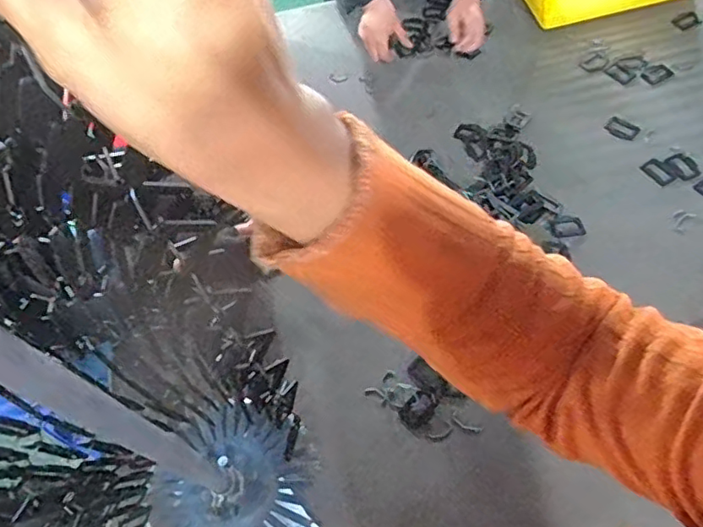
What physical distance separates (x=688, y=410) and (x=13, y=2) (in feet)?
0.879

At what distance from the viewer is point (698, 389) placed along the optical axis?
233 millimetres

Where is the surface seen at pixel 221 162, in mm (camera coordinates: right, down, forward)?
(-36, -28, 162)

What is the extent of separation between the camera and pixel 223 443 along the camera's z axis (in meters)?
0.696

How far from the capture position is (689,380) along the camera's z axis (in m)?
0.237

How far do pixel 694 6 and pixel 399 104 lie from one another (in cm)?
64.0

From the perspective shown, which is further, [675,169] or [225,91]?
[675,169]

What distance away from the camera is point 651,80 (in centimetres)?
105.5

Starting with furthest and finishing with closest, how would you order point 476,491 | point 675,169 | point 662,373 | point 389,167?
1. point 675,169
2. point 476,491
3. point 662,373
4. point 389,167

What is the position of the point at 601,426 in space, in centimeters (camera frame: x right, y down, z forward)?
(11.5, 7.5, 26.4)

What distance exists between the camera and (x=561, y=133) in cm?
99.5

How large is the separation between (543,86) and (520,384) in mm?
884

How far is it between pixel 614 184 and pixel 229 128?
0.922m

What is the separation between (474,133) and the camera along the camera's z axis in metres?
1.009

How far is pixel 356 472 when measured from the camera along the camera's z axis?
0.744 metres

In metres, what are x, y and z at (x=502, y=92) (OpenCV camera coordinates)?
(0.272, -0.308, 1.037)

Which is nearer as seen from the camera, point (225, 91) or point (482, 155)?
point (225, 91)

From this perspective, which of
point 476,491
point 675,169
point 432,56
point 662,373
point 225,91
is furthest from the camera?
point 432,56

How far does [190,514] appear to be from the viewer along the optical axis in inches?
26.59

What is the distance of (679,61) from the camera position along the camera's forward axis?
3.490ft

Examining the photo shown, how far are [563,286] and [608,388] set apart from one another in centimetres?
5.0

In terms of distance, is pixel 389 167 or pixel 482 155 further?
pixel 482 155

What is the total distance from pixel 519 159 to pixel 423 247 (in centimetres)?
81.3
